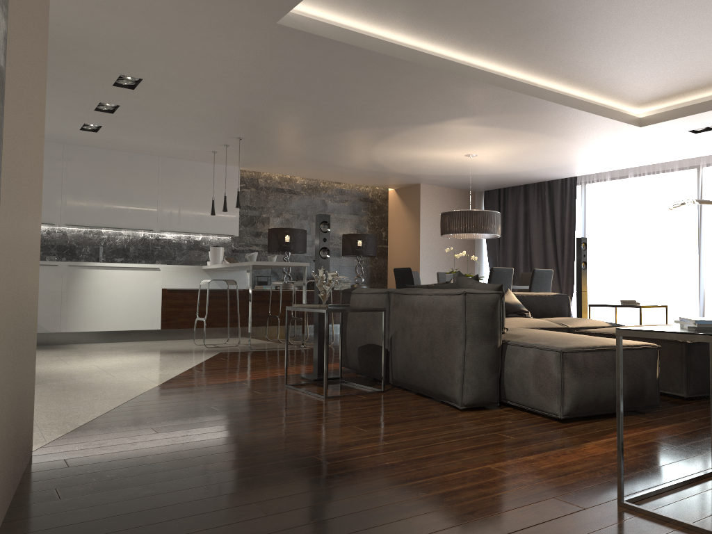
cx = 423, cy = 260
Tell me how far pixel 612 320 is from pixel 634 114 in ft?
12.3

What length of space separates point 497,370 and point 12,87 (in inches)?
105

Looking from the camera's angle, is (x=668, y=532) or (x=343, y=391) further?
(x=343, y=391)

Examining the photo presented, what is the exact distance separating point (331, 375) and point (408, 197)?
6157mm

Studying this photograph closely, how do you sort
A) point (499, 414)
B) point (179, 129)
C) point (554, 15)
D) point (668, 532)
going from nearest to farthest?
1. point (668, 532)
2. point (499, 414)
3. point (554, 15)
4. point (179, 129)

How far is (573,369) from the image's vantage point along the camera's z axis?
3.17 m

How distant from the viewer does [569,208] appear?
32.7 feet

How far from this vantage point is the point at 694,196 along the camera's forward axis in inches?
341

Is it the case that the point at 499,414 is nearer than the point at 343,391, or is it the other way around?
the point at 499,414

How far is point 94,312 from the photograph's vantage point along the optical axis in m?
7.54

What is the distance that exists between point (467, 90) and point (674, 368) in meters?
3.03

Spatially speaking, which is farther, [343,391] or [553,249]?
[553,249]

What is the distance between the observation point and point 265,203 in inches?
381

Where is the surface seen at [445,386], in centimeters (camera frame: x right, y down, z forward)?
(13, 74, 357)

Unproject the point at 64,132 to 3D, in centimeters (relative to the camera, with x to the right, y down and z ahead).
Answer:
(-420, -150, 715)

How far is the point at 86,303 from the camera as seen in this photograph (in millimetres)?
7493

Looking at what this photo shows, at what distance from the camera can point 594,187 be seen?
32.3 feet

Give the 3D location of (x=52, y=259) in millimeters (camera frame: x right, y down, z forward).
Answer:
(-4779, -25, 7884)

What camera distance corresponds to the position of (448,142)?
7503 millimetres

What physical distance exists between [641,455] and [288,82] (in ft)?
13.9

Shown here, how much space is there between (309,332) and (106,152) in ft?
12.2

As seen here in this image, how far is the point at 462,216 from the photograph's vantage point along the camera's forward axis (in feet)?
25.5

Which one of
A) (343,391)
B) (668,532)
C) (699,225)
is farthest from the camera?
(699,225)
